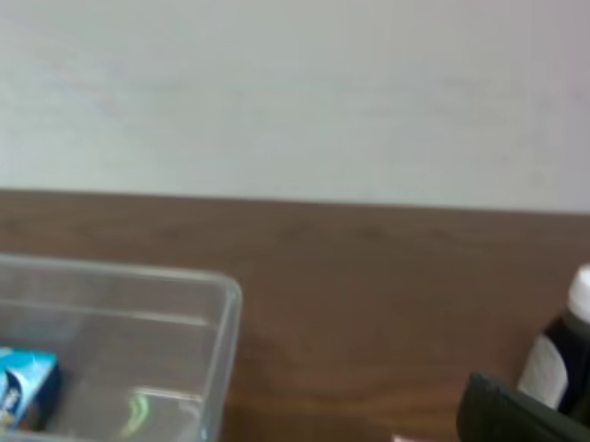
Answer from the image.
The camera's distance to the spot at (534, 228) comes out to 0.594 metres.
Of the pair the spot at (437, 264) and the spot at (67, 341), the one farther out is the spot at (437, 264).
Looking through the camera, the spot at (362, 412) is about 0.329 metres away.
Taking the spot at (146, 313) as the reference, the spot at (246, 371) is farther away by 0.064 metres.
